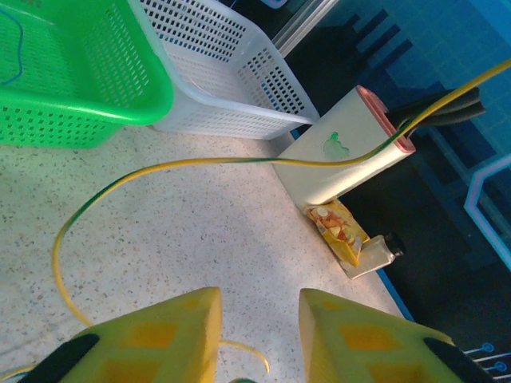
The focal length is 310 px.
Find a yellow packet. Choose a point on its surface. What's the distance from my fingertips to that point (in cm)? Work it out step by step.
Where the fingertips would meet: at (259, 305), depth ~ 9.3 cm
Yellow packet: at (339, 229), depth ~ 53.7 cm
Ahead = object depth - fingertip depth = 53.7 - 9.3 = 44.4 cm
Right of the fingertips ~ 14.4 cm
Down from the fingertips ~ 3.2 cm
Straight-line distance = sqrt(ahead**2 + right**2 + down**2) = sqrt(44.4**2 + 14.4**2 + 3.2**2) = 46.8 cm
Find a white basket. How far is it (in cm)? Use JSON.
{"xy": [236, 89], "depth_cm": 64.5}
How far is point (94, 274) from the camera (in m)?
0.269
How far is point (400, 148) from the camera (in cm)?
45.8
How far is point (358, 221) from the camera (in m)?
0.719
